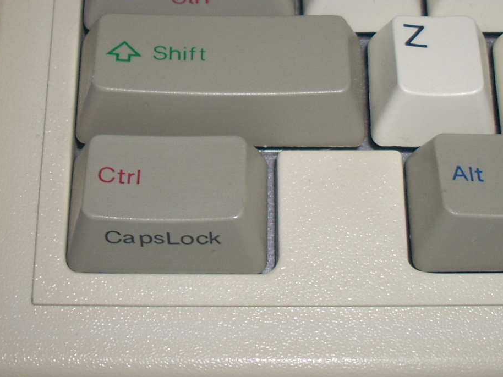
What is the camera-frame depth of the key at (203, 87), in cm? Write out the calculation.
Edge pixels: (81, 78), (364, 82)
Physical span across the line of sight ~ 4.1 cm
Span in pixels = sqrt((364 - 81)**2 + (82 - 78)**2) = 283 px
Focal length ~ 1200 px
Distance from the camera = focal length * physical span / span in pixels = 1200 * 4.1 / 283 = 17.4 cm
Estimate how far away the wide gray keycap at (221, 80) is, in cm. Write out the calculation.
Edge pixels: (80, 78), (364, 82)
Physical span across the line of sight ~ 4.1 cm
Span in pixels = sqrt((364 - 80)**2 + (82 - 78)**2) = 284 px
Distance from the camera = focal length * physical span / span in pixels = 1200 * 4.1 / 284 = 17.3 cm
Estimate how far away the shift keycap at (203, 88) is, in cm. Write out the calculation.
Edge pixels: (80, 79), (364, 83)
Physical span across the line of sight ~ 4.2 cm
Span in pixels = sqrt((364 - 80)**2 + (83 - 79)**2) = 284 px
Distance from the camera = focal length * physical span / span in pixels = 1200 * 4.2 / 284 = 17.7 cm
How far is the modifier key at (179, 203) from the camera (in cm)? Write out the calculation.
Edge pixels: (71, 203), (267, 203)
Physical span across the line of sight ~ 2.7 cm
Span in pixels = 267 - 71 = 196 px
Distance from the camera = focal length * physical span / span in pixels = 1200 * 2.7 / 196 = 16.5 cm
